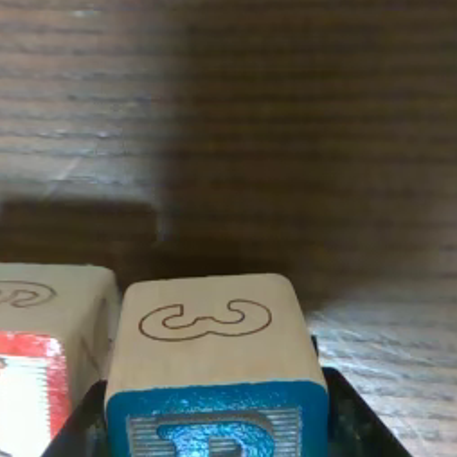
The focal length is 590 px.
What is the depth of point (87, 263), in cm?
11.5
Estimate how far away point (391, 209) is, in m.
0.11
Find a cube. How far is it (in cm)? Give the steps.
Location: (215, 393)
Endpoints: (107, 408), (326, 408)
Apparent size = 326 - 107 = 219 px
Actual size ≈ 2.9 cm
Depth = focal length × actual size / apparent size = 590 × 2.9 / 219 = 7.8 cm
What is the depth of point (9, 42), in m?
0.11
